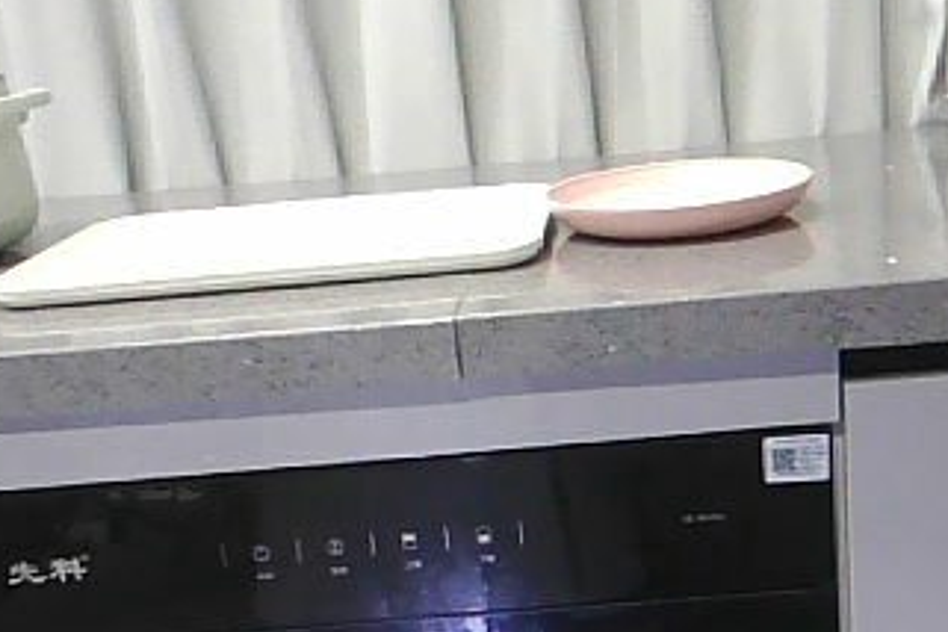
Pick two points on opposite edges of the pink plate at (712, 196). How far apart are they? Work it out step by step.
Actual size ~ 17.4 cm
Edge pixels: (554, 209), (804, 189)
Apparent size = sqrt((804 - 554)**2 + (209 - 189)**2) = 251 px
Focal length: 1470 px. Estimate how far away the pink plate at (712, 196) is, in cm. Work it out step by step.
Depth = focal length * actual size / apparent size = 1470 * 17.4 / 251 = 101.9 cm
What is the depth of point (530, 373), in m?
0.877
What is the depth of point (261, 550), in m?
0.932
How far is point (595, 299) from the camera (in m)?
0.873
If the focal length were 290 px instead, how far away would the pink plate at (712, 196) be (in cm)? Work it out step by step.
Depth = focal length * actual size / apparent size = 290 * 17.4 / 251 = 20.1 cm
